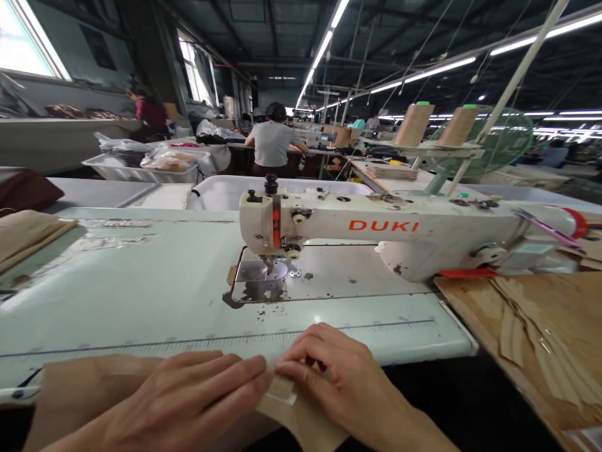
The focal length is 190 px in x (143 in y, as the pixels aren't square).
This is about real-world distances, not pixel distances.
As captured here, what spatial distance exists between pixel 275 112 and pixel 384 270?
1786 millimetres

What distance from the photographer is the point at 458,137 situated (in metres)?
0.454

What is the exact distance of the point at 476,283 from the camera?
0.384 m

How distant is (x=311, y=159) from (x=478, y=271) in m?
2.161

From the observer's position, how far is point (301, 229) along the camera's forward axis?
276mm

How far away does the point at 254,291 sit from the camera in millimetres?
352

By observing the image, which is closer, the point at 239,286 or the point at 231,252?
the point at 239,286

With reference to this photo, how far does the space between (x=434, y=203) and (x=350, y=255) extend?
9.35 inches

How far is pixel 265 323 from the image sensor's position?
30.1 centimetres

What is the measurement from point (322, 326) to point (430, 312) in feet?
0.807

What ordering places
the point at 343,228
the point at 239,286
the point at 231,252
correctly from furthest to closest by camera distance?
the point at 231,252 > the point at 239,286 > the point at 343,228

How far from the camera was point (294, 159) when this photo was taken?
220.0cm

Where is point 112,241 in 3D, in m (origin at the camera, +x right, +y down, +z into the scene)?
(-0.430, 0.045, 0.456)

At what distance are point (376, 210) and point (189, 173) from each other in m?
1.439

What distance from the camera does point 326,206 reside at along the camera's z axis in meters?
0.266

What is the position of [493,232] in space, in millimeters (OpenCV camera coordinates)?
(315, 14, 307)

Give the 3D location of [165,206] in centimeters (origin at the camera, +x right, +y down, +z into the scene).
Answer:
(-47.6, -9.1, 69.8)

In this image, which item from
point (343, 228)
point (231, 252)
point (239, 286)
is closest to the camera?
point (343, 228)

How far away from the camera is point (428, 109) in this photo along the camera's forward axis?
1.263 feet

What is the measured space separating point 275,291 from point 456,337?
12.07 inches

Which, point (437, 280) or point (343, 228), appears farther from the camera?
point (437, 280)

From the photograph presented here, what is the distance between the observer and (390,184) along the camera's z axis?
124.0 centimetres
